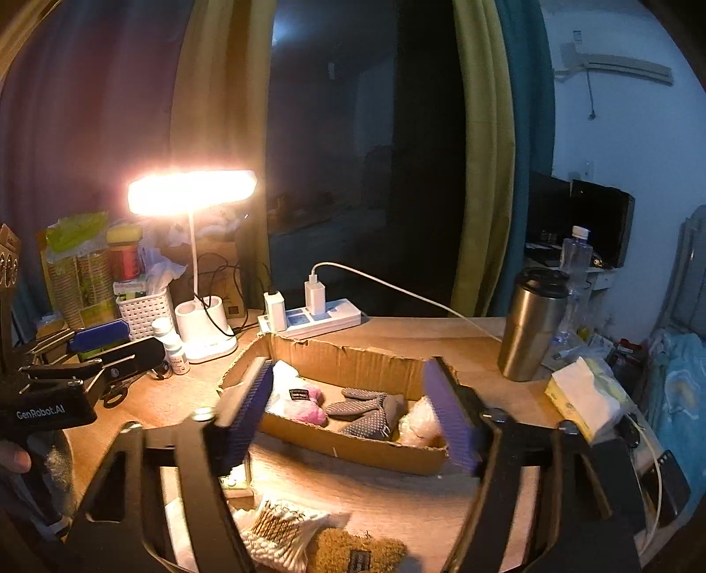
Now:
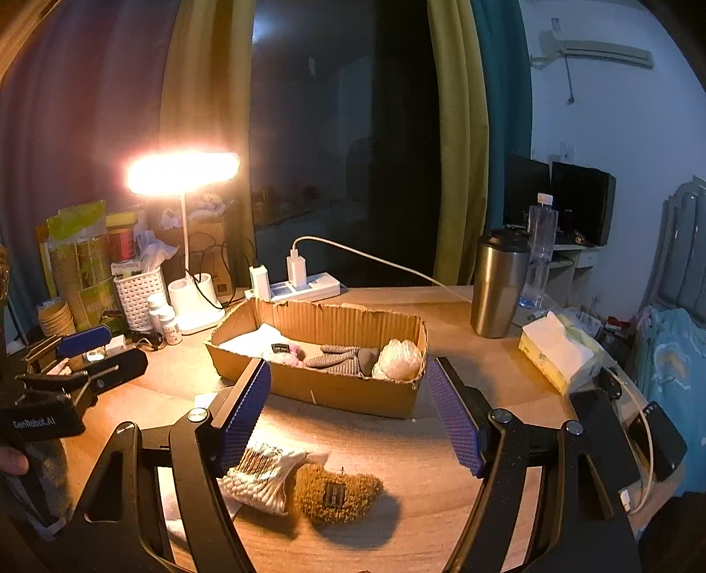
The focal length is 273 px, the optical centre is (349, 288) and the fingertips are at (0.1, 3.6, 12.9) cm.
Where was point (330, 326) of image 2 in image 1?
[353, 369]
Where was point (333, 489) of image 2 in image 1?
[358, 557]
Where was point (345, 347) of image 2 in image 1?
[368, 392]
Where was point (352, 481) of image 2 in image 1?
[378, 549]
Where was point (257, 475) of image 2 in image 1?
[278, 540]
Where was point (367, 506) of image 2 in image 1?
[392, 570]
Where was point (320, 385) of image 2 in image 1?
[345, 445]
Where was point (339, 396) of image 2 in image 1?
[363, 454]
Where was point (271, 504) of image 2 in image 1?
[292, 568]
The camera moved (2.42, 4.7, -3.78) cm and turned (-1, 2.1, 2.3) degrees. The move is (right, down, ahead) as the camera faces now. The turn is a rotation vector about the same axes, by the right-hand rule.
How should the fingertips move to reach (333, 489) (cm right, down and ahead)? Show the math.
Match in image 1: (358, 557)
Lens distortion: too large to triangulate
Depth by eye ≈ 17.6 cm
Right of the camera ≈ -1.3 cm
Down from the camera ≈ 16.3 cm
Offset = (right, down, depth) − fingertips = (-1.3, 16.3, 17.6) − (0.1, 3.6, 12.9) = (-1.4, 12.7, 4.7) cm
If I closed now, would that point be between the fingertips? no
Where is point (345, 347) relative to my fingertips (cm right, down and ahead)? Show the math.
Match in image 1: (368, 392)
Lens distortion: too large to triangulate
Depth by eye ≈ 38.3 cm
Right of the camera ≈ -0.5 cm
Down from the camera ≈ 8.5 cm
Offset = (right, down, depth) − fingertips = (-0.5, 8.5, 38.3) − (0.1, 3.6, 12.9) = (-0.6, 4.9, 25.4) cm
If I closed now, would that point be between the fingertips? no
